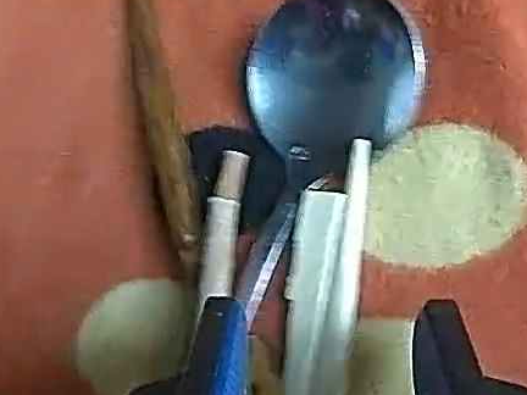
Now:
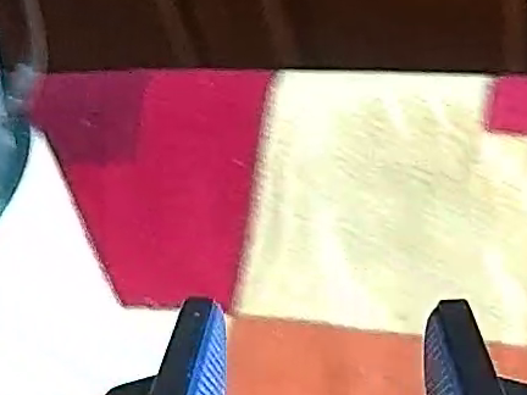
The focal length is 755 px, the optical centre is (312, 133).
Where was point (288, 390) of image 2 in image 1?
out of view
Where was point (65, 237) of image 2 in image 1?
out of view
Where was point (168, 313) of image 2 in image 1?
out of view
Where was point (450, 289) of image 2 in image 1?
out of view
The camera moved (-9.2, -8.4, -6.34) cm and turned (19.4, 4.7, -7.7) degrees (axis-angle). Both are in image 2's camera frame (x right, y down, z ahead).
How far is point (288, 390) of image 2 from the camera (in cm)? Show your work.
In image 1: out of view, so can't triangulate
Depth by eye ~ 28.4 cm
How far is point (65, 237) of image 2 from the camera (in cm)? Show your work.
In image 1: out of view, so can't triangulate
Depth by eye ~ 26.5 cm
